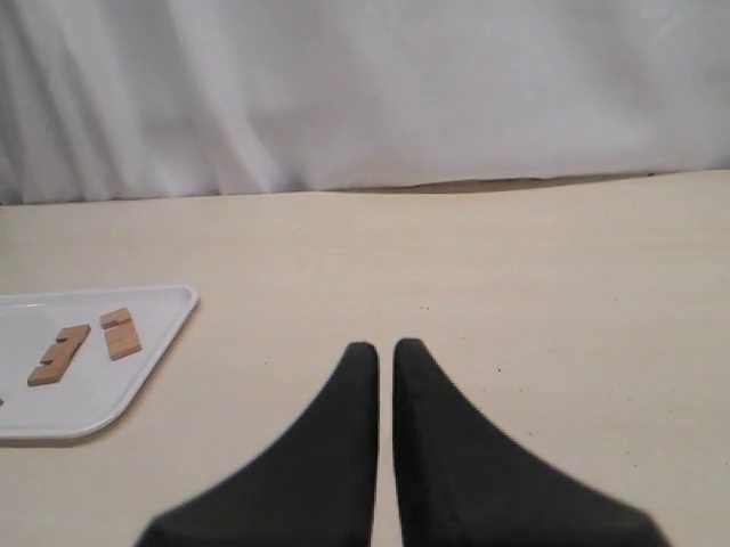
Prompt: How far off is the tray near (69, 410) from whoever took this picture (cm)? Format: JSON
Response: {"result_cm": 43.9}

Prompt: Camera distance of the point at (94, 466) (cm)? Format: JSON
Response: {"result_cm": 38.7}

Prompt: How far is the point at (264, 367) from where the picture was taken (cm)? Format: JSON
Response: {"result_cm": 45.3}

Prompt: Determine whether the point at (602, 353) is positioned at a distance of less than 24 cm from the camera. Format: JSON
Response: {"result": false}

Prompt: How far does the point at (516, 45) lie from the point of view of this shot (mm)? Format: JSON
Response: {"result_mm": 611}

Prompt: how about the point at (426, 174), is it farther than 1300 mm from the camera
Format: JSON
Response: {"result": false}

